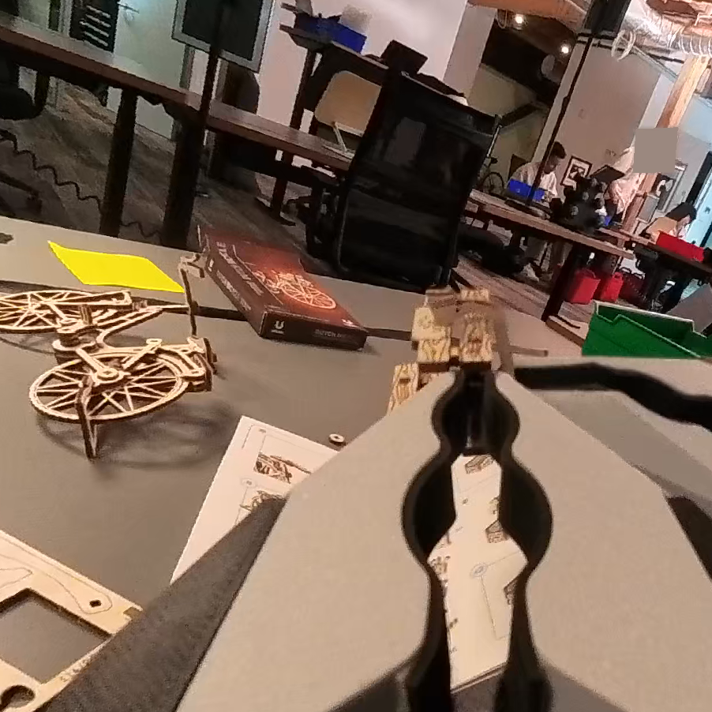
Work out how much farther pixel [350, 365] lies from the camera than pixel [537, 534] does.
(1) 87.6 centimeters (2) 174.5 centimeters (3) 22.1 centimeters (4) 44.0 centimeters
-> (4)
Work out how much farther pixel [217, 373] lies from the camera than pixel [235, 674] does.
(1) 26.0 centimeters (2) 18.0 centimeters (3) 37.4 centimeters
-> (3)
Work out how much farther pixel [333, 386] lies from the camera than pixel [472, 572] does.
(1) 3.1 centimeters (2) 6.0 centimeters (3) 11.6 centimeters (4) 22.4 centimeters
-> (4)
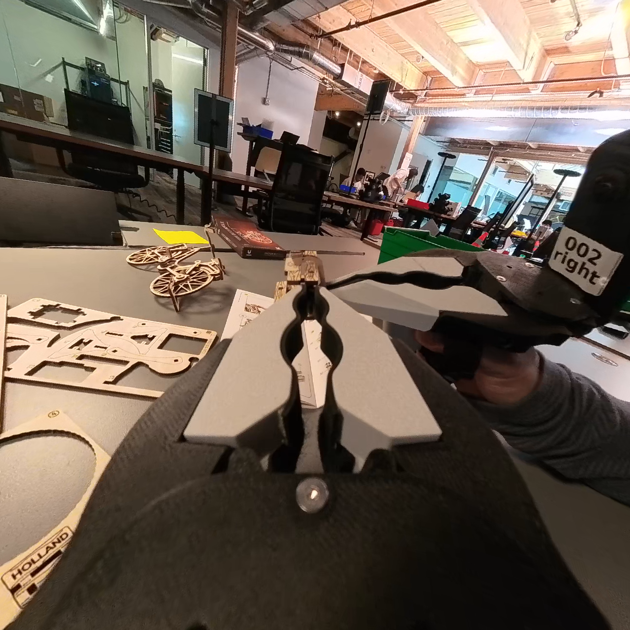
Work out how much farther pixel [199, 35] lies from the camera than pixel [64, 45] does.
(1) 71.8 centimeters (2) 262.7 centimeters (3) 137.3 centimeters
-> (1)
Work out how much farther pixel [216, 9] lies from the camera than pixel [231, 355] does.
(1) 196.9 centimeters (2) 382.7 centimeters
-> (2)
